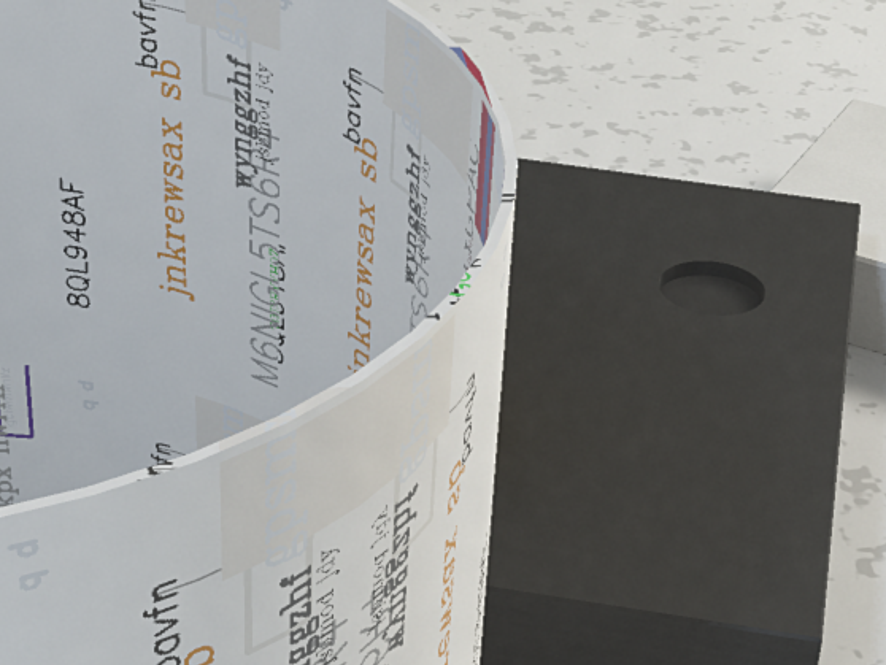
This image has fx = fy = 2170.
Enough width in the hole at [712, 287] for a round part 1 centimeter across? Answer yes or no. yes
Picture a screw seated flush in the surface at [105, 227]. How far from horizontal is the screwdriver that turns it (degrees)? 1 degree
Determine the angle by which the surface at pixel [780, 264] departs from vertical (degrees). 90 degrees
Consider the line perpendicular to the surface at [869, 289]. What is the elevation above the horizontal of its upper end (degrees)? 0 degrees
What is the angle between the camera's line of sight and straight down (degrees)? 58 degrees
